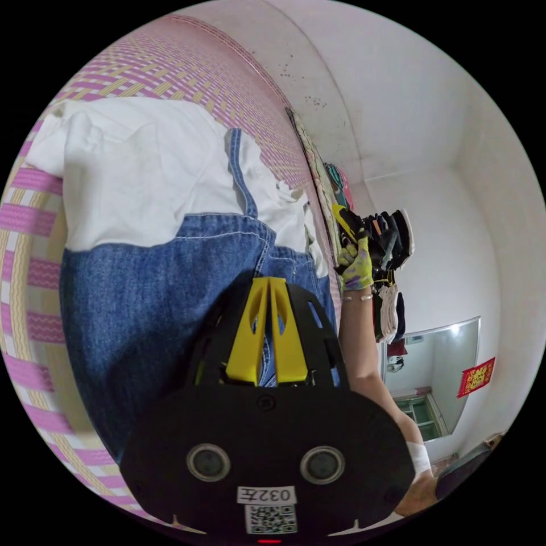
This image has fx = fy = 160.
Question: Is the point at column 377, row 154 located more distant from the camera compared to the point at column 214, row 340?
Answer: Yes.

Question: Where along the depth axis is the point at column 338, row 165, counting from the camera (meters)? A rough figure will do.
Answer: 1.6

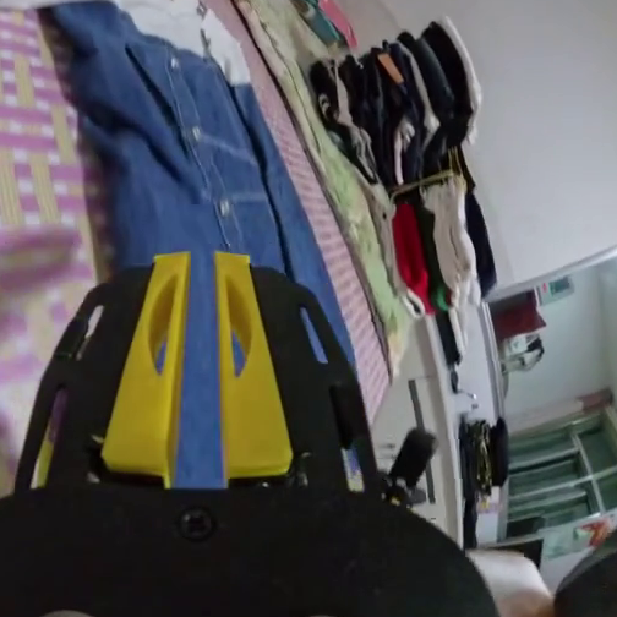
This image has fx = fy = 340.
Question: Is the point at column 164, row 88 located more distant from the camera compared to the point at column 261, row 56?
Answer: No.

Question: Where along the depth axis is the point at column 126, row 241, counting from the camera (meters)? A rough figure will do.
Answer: 0.2

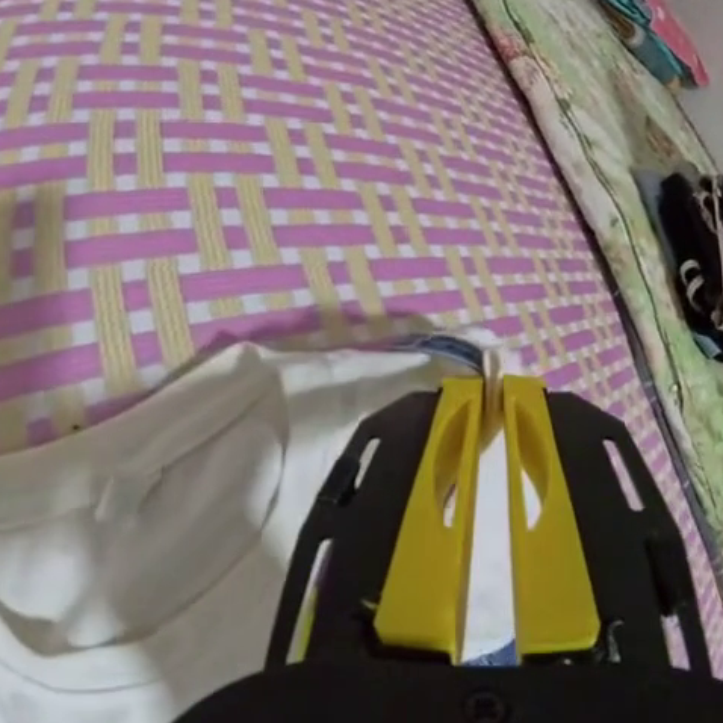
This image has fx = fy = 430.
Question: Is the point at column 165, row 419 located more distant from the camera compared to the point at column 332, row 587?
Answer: Yes.

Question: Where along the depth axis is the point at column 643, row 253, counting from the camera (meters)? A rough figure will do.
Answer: 0.4

